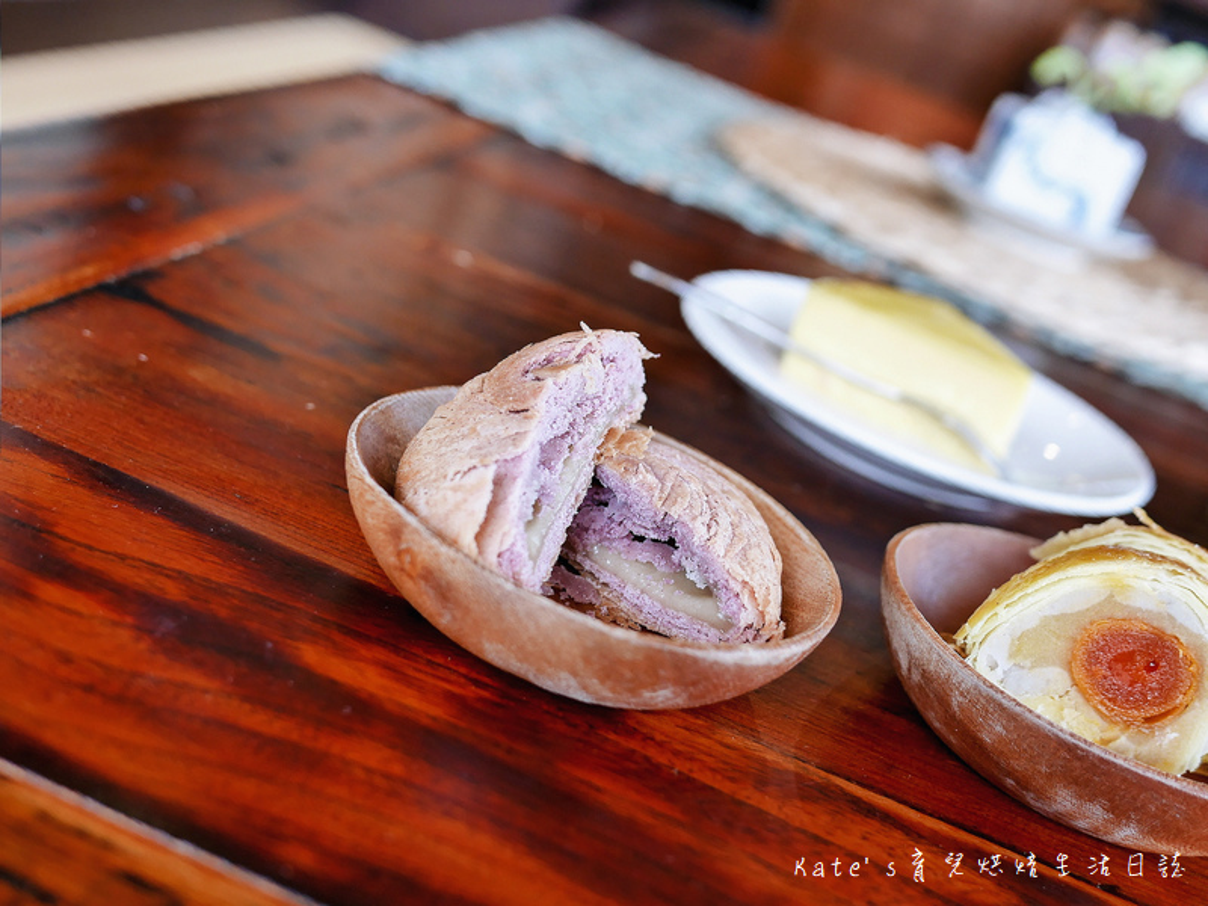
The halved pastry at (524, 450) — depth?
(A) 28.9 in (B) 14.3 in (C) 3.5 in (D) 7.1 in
B
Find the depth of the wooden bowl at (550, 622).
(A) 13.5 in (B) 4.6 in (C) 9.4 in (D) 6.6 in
A
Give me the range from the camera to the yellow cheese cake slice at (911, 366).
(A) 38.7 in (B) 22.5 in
B
